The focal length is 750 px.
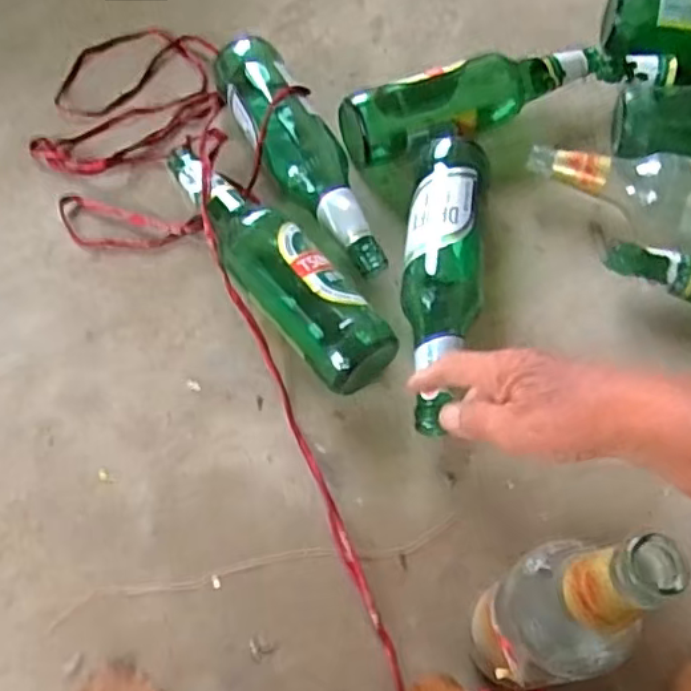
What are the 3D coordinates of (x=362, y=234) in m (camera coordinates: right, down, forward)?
(0.014, -0.095, 0.638)

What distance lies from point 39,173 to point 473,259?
41.7 cm

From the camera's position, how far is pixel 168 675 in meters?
0.51

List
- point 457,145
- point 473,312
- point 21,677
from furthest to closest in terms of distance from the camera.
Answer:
point 457,145, point 473,312, point 21,677

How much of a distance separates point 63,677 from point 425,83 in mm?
564

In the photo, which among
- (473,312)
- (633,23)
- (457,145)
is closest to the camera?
(473,312)

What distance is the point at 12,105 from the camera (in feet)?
2.48

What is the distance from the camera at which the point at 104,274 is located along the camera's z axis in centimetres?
65.7

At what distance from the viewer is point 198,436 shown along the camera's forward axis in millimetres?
592

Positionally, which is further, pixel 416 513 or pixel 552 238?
pixel 552 238

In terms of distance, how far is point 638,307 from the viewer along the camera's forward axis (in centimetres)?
65.0

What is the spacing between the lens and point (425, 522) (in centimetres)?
56.5

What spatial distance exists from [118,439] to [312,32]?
0.49 m

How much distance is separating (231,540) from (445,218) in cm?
30.8

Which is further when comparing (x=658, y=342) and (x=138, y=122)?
(x=138, y=122)

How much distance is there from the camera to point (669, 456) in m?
0.36

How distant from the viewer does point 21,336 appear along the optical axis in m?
0.62

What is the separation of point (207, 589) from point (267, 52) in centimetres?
49.5

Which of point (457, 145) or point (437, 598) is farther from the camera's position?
point (457, 145)

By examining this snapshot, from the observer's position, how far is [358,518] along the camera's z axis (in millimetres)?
563

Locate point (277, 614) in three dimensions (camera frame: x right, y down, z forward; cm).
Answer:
(-4.9, 19.2, 53.3)

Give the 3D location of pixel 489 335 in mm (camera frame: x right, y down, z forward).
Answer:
(122, -8, 633)

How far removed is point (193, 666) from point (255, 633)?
47 millimetres
